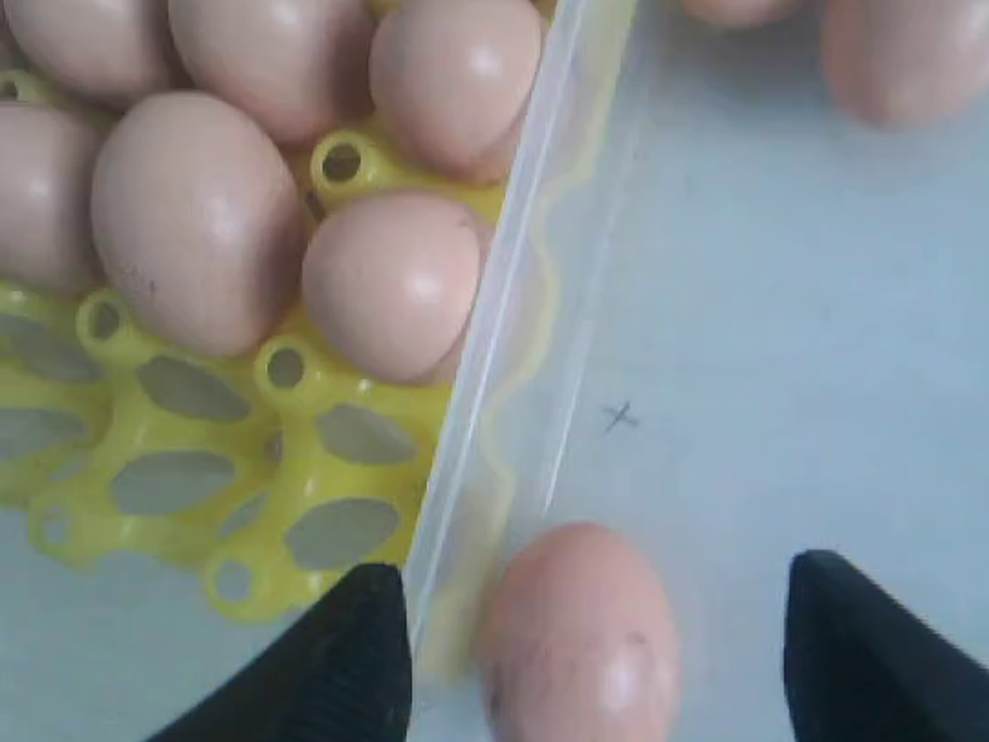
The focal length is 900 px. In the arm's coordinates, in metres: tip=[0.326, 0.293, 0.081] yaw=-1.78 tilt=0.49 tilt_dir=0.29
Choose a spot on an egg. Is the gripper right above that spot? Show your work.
Egg: at (583, 665)
Going straight down, the gripper lands at: (683, 541)
Offset right in the picture ≈ -0.014 m
Offset up in the picture ≈ -0.020 m
Picture right, in the arm's axes = (cos(yaw), sin(yaw)) = (cos(-1.78), sin(-1.78)) = (-0.208, -0.978)
Picture up, in the arm's axes = (-sin(yaw), cos(yaw)) = (0.978, -0.208)
Move = offset right * picture right + offset up * picture up = -0.014 * (-0.208, -0.978) + (-0.020) * (0.978, -0.208) = (-0.017, 0.018) m
Target = tip + move = (0.326, 0.293) + (-0.017, 0.018) = (0.309, 0.311) m
Length of the move = sqrt((-0.017)^2 + 0.018^2) = 0.025 m
Lined up (within 0.02 m)? 0.025 >= 0.02, so no
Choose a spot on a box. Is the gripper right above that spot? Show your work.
Box: at (533, 244)
Going straight down, the gripper lands at: (683, 541)
Offset right in the picture ≈ -0.029 m
Offset up in the picture ≈ 0.065 m
Picture right, in the arm's axes = (cos(yaw), sin(yaw)) = (cos(-1.78), sin(-1.78)) = (-0.208, -0.978)
Picture up, in the arm's axes = (-sin(yaw), cos(yaw)) = (0.978, -0.208)
Move = offset right * picture right + offset up * picture up = -0.029 * (-0.208, -0.978) + 0.065 * (0.978, -0.208) = (0.070, 0.015) m
Target = tip + move = (0.326, 0.293) + (0.070, 0.015) = (0.396, 0.308) m
Length of the move = sqrt(0.070^2 + 0.015^2) = 0.072 m
Lined up (within 0.02 m)? 0.072 >= 0.02, so no
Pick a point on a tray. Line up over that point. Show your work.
Tray: at (110, 501)
Going straight down, the gripper lands at: (683, 541)
Offset right in the picture ≈ -0.129 m
Offset up in the picture ≈ 0.007 m
Picture right, in the arm's axes = (cos(yaw), sin(yaw)) = (cos(-1.78), sin(-1.78)) = (-0.208, -0.978)
Picture up, in the arm's axes = (-sin(yaw), cos(yaw)) = (0.978, -0.208)
Move = offset right * picture right + offset up * picture up = -0.129 * (-0.208, -0.978) + 0.007 * (0.978, -0.208) = (0.034, 0.125) m
Target = tip + move = (0.326, 0.293) + (0.034, 0.125) = (0.360, 0.418) m
Length of the move = sqrt(0.034^2 + 0.125^2) = 0.130 m
Already lined up (within 0.02 m)? 0.130 >= 0.02, so no
